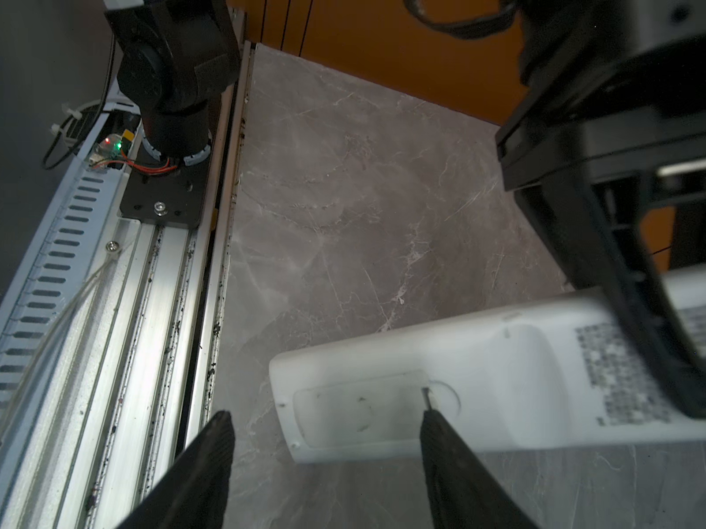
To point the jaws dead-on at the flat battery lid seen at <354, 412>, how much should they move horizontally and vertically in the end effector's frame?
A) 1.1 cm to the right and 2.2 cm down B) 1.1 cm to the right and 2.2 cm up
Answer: A)
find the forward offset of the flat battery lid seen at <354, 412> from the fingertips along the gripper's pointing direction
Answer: 2.0 cm.
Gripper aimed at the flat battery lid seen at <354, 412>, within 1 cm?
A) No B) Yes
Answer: A)
